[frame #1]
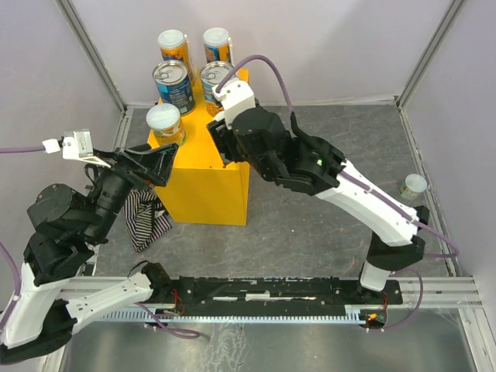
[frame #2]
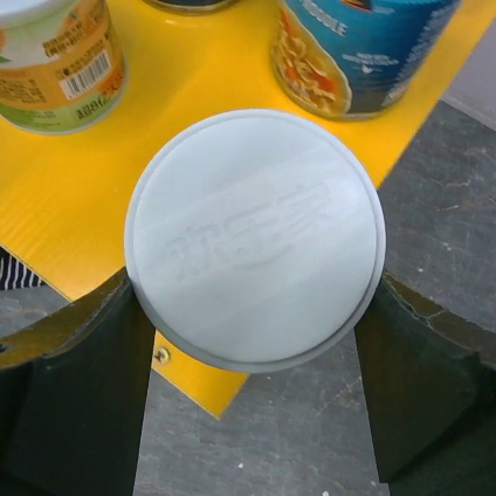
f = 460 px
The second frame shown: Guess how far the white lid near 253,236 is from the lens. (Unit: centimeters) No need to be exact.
11 cm.
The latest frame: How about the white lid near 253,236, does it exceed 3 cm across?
Yes.
